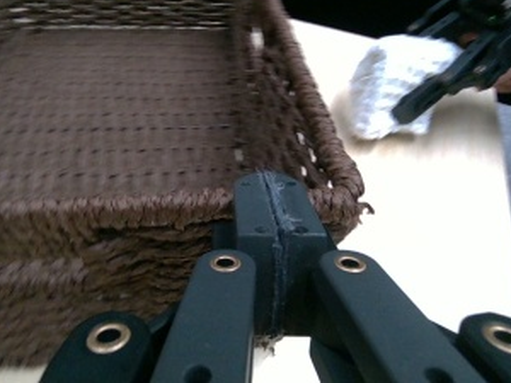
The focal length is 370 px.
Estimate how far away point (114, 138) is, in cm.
30.9
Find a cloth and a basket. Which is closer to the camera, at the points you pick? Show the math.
Cloth: pixel (389, 84), depth ≈ 29.6 cm
Basket: pixel (84, 222), depth ≈ 9.9 cm
Compare the depths: 9.9 < 29.6
Closer to the camera: basket
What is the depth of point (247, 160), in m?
0.292
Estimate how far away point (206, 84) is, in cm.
37.3
